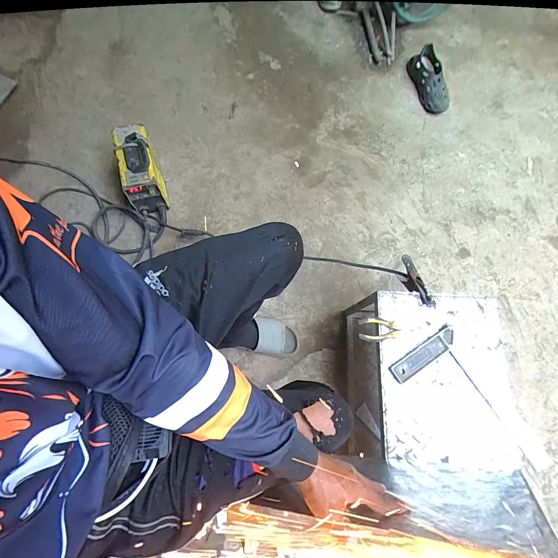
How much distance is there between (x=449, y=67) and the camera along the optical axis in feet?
4.371

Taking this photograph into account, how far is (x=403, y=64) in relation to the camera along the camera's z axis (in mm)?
1342

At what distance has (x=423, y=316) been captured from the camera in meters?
0.713

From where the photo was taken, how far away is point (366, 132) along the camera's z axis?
3.882 feet

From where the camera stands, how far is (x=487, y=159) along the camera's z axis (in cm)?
121.0

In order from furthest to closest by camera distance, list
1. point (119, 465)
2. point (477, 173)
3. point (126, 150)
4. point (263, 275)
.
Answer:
point (477, 173) → point (126, 150) → point (263, 275) → point (119, 465)

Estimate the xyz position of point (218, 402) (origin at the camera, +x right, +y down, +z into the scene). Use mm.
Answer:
(-67, 136, 328)

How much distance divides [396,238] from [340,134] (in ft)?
1.536

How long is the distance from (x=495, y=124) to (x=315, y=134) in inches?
30.44

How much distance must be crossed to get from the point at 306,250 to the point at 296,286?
0.441ft

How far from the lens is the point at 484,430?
0.653 metres

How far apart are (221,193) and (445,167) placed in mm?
889

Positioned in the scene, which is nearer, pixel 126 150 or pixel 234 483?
pixel 234 483

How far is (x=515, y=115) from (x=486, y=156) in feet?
0.977

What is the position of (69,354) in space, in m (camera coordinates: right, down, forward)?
(-0.156, 0.056, 0.221)

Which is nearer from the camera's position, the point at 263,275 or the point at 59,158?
the point at 263,275

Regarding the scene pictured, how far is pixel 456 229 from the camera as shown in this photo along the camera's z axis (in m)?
1.120

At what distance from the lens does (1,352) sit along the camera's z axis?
0.184 metres

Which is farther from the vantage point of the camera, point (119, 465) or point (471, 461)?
point (471, 461)

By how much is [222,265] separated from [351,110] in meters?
1.057

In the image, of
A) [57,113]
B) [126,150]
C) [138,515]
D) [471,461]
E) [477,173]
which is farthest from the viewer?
[477,173]

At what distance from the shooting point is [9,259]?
0.557ft

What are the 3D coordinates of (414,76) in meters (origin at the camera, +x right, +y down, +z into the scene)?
(0.577, -0.861, 1.264)
